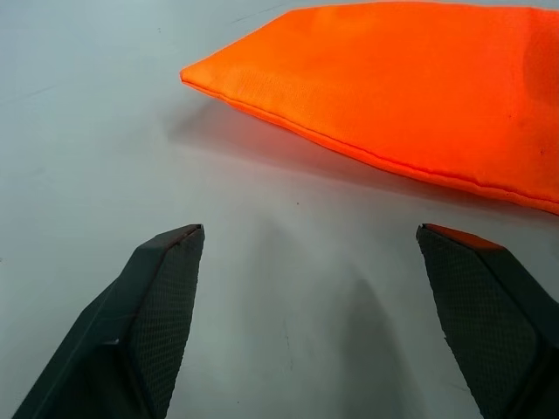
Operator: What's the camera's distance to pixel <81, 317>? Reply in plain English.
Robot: The camera is 6.3 cm from pixel <81, 317>.
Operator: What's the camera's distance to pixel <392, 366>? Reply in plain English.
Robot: The camera is 10.1 cm from pixel <392, 366>.
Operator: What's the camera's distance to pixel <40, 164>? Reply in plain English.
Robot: The camera is 17.8 cm from pixel <40, 164>.
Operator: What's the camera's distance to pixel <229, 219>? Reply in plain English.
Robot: The camera is 14.3 cm from pixel <229, 219>.
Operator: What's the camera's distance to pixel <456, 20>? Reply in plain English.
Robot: The camera is 18.8 cm from pixel <456, 20>.
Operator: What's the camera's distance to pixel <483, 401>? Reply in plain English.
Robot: The camera is 6.9 cm from pixel <483, 401>.
